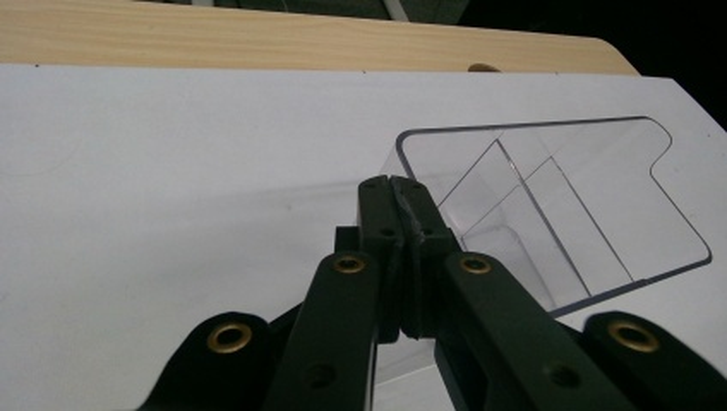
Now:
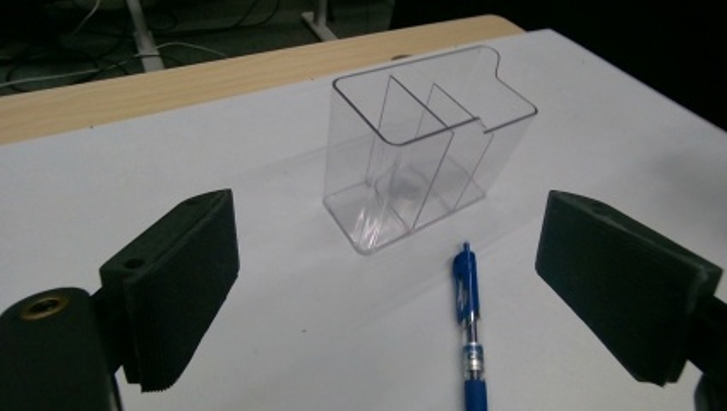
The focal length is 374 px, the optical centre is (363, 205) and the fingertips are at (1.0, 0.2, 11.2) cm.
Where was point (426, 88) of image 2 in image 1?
[536, 159]
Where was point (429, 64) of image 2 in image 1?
[557, 131]
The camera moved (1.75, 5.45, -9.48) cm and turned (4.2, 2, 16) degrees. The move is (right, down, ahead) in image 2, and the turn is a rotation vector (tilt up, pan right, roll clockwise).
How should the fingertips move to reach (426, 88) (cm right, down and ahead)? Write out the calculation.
In image 1: (536, 159)
Lens distortion: small
With the camera's turn undone = (536, 159) rotated by (-4.2, -2, -16) degrees = (504, 144)
Shift in x = 504 - 426 = 78 px
Pixels from centre = 504 - 363 = 141 px
Depth = (focal length * move right - pixels from centre * move ahead) / shift = (374 * 1.75 - 141 * (-9.48)) / 78 = (654.5 - (-1336.68)) / 78 = 1991.18 / 78 = 25.5 cm
Right of the camera = (x - centre x) * depth / focal length = (426 - 363) * 25.5 / 374 = 4.3 cm
Down from the camera = (y - centre y) * depth / focal length = (88 - 205) * 25.5 / 374 = -8.0 cm
From the fingertips = (right, down, depth) - fingertips = (4.3, -8.0, 25.5) - (1.0, 0.2, 11.2) = (3.3, -8.2, 14.3) cm
Between the fingers? no
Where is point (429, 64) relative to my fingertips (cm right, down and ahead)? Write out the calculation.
In image 1: (557, 131)
Lens distortion: small
With the camera's turn undone = (557, 131) rotated by (-4.2, -2, -16) degrees = (515, 113)
Shift in x = 515 - 429 = 86 px
Pixels from centre = 515 - 363 = 152 px
Depth = (focal length * move right - pixels from centre * move ahead) / shift = (374 * 1.75 - 152 * (-9.48)) / 86 = (654.5 - (-1440.96)) / 86 = 2095.46 / 86 = 24.4 cm
Right of the camera = (x - centre x) * depth / focal length = (429 - 363) * 24.4 / 374 = 4.3 cm
Down from the camera = (y - centre y) * depth / focal length = (64 - 205) * 24.4 / 374 = -9.2 cm
From the fingertips = (right, down, depth) - fingertips = (4.3, -9.2, 24.4) - (1.0, 0.2, 11.2) = (3.3, -9.4, 13.2) cm
Between the fingers? no
